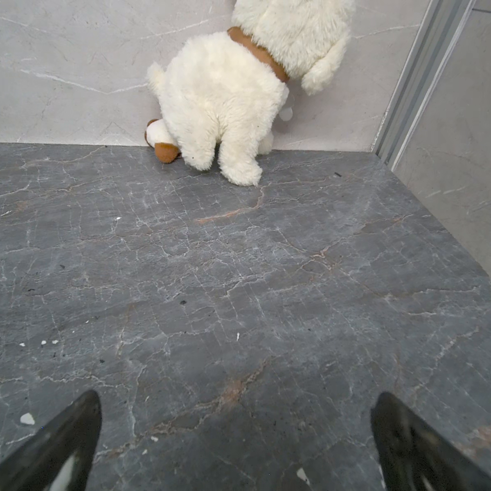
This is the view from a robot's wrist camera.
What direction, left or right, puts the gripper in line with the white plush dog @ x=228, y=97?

Left, judging by the image.

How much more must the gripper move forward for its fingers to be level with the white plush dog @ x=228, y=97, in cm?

26 cm in the pointing direction.

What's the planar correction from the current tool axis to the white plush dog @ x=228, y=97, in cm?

Shift 2 cm left and 9 cm up.

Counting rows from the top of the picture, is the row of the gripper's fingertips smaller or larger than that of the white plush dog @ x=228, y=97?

The row number is larger for the gripper's fingertips.

